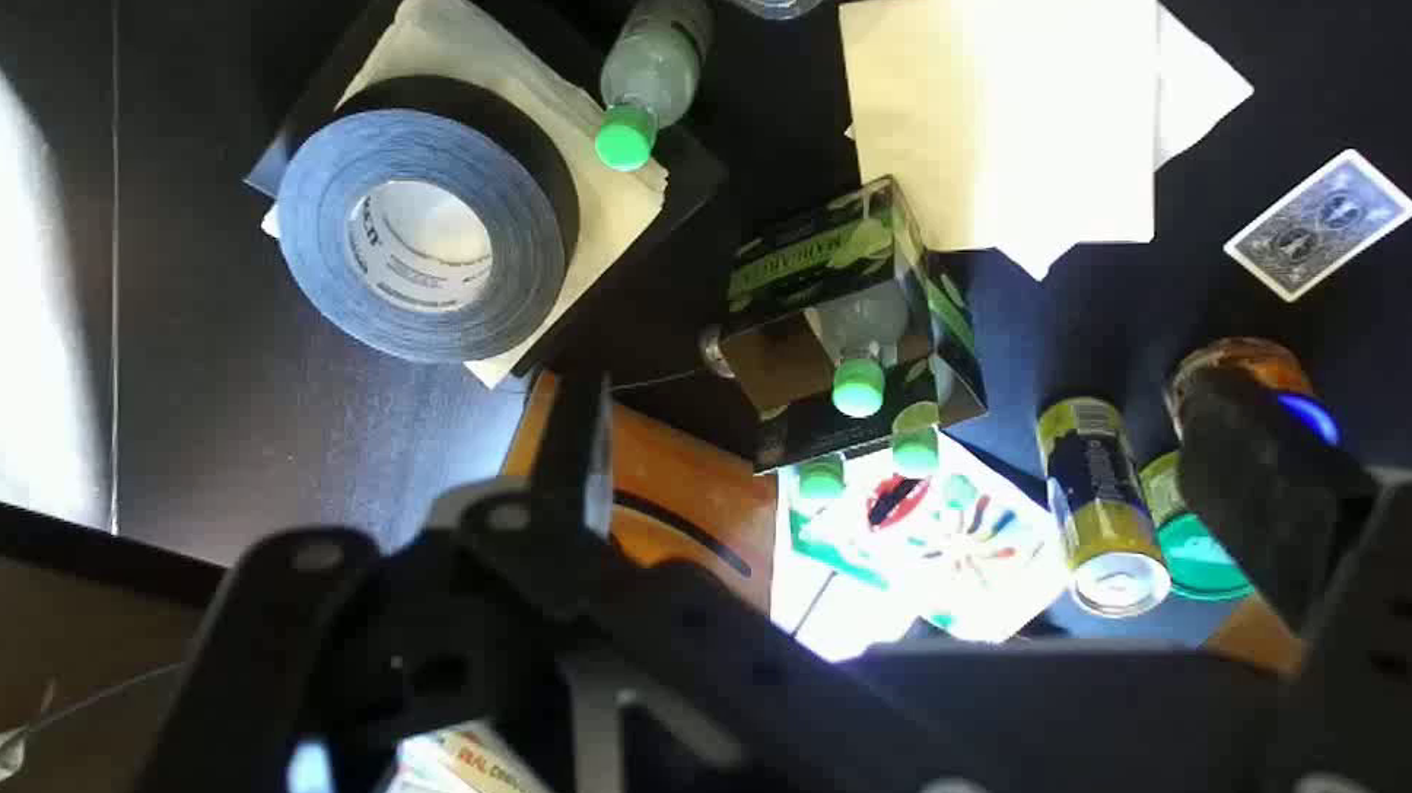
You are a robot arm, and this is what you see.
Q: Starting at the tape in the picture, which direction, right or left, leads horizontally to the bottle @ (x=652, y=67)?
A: Right
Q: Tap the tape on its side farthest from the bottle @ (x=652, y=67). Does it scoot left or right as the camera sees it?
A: Right
